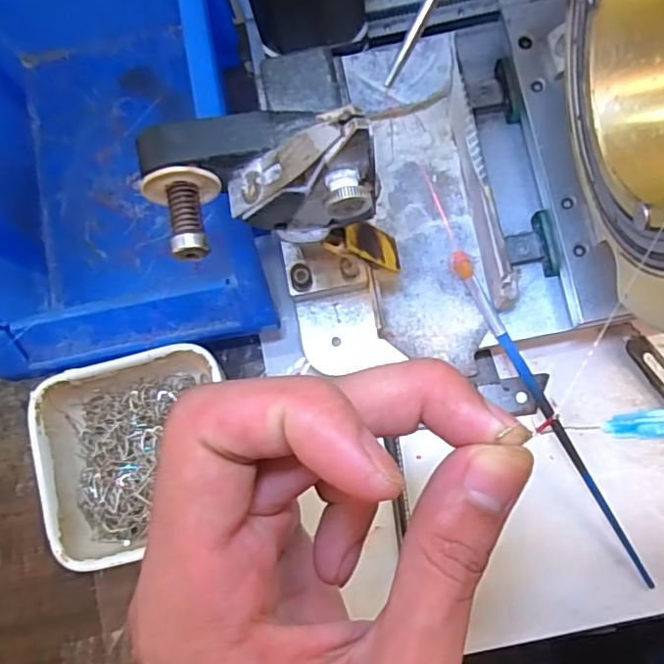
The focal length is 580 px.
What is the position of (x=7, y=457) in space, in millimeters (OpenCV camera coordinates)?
(-152, 61, 282)

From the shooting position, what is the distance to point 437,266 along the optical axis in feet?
0.83

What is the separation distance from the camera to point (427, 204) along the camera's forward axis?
0.846 ft

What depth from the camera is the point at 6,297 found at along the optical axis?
0.25 metres

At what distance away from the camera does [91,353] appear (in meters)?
0.25

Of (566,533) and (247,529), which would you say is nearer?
(247,529)

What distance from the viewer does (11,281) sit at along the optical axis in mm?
260

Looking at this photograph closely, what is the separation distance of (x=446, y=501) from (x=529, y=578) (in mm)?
158

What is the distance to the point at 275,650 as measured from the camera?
0.373 feet

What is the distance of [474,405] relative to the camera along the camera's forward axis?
0.396 feet

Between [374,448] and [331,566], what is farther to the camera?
[331,566]

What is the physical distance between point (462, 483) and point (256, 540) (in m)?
0.04

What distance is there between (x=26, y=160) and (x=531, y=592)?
0.31m

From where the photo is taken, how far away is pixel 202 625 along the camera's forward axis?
10.7 centimetres

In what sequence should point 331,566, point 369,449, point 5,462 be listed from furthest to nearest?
1. point 5,462
2. point 331,566
3. point 369,449

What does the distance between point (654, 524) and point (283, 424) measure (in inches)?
8.43

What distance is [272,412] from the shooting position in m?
0.11

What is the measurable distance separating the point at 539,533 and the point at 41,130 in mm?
308

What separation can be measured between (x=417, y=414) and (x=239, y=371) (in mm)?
164

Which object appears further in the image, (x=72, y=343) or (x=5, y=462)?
(x=5, y=462)

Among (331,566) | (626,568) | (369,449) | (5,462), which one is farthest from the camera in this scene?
(5,462)

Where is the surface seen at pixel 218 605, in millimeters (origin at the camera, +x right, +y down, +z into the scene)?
(-21, 52, 109)

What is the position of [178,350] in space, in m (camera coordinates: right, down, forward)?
(-0.063, 0.009, 0.249)
